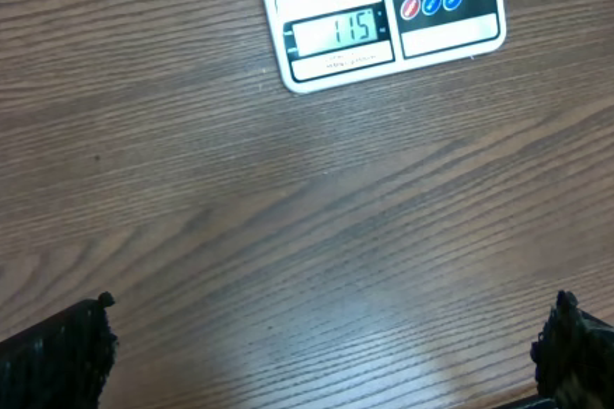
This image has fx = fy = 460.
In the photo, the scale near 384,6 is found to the right of the gripper.
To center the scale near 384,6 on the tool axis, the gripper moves 3.2 centimeters to the right and 3.6 centimeters up.
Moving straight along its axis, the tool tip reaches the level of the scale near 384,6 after 23.6 centimeters.
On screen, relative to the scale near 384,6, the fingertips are lower.
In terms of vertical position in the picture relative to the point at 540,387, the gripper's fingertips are further up.
